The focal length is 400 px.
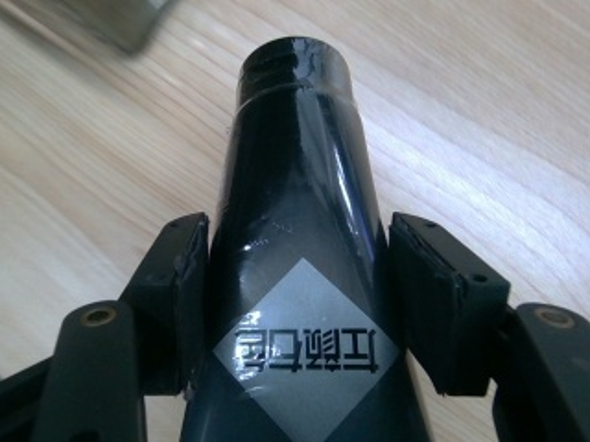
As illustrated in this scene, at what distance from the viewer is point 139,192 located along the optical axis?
188 mm

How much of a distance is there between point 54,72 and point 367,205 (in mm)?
184

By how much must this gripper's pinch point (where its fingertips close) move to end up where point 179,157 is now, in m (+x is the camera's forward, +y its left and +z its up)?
(0.073, 0.055, 0.036)

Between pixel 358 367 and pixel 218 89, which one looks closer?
pixel 358 367

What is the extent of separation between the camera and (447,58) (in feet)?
0.57

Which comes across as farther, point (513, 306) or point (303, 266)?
point (513, 306)

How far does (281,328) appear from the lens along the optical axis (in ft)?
0.26

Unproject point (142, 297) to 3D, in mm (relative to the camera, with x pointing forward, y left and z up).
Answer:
(69, 27, -13)

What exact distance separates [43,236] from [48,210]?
0.044ft

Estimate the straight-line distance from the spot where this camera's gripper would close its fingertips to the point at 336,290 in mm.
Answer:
31

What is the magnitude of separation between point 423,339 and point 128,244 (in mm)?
150

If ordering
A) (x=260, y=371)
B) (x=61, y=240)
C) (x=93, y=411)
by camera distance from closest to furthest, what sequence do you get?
(x=93, y=411)
(x=260, y=371)
(x=61, y=240)

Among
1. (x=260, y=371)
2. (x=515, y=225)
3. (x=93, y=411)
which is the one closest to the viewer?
(x=93, y=411)

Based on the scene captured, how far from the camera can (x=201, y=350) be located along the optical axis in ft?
0.27

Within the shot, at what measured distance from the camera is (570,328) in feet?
0.22

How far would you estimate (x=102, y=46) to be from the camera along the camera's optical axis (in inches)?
7.51

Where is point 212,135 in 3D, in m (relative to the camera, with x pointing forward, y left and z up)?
(0.184, 0.038, 0.040)

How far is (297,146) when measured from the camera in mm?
97

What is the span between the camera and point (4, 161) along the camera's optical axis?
0.20 meters

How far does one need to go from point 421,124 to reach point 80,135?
6.36 inches

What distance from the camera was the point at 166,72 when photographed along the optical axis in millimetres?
187

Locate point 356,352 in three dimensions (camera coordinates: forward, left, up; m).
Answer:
(0.079, -0.012, -0.026)

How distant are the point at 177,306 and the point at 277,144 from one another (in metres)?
0.05

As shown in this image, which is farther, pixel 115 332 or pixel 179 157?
pixel 179 157

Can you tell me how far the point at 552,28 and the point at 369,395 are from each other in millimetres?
169

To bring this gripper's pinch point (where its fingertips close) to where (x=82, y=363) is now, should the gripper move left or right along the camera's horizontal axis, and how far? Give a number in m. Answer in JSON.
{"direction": "left", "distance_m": 0.031}

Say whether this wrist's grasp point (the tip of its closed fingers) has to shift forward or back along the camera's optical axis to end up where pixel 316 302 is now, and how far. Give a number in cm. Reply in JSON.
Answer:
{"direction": "back", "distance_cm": 3.0}
